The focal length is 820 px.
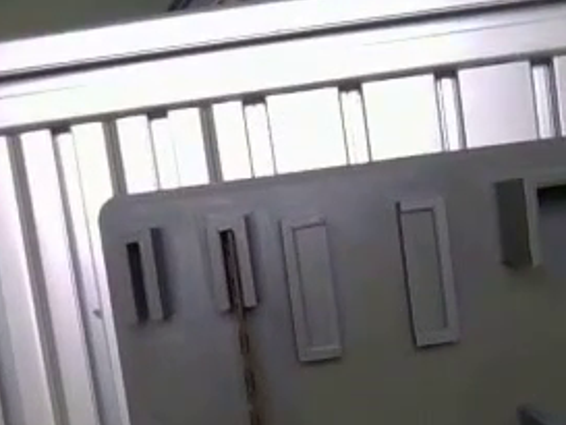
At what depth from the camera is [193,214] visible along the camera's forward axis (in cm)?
33.0

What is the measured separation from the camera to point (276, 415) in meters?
0.33

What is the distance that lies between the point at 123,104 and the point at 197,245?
0.214 ft

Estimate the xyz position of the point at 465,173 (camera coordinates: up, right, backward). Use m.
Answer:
(0.015, 0.073, -0.333)

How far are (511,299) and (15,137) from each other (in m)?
0.21

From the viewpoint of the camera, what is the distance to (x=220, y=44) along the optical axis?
0.34m

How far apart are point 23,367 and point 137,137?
10.7cm

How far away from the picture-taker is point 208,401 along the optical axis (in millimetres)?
329

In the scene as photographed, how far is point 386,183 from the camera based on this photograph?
331mm

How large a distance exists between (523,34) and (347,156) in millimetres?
87

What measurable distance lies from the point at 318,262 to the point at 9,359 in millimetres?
136

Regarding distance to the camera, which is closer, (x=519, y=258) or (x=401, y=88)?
(x=519, y=258)

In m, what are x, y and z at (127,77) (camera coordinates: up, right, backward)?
(0.054, -0.063, -0.341)

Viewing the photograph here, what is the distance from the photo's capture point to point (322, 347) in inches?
12.76

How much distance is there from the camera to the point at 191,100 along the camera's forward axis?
1.118 ft

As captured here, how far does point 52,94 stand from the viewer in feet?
1.12

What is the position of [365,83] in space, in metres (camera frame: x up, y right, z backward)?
(0.051, 0.034, -0.342)

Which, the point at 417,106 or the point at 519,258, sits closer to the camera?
the point at 519,258

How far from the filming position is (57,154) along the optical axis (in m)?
0.34

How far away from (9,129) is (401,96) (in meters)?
0.16
